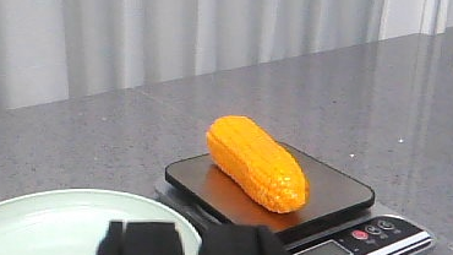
1. how far away is the corn at [245, 151] from the scale at [345, 239]
Options: 5 cm | 48 cm | 10 cm | 22 cm
10 cm
2. Is the corn at [245, 151] more than 2 cm in width?
Options: No | Yes
Yes
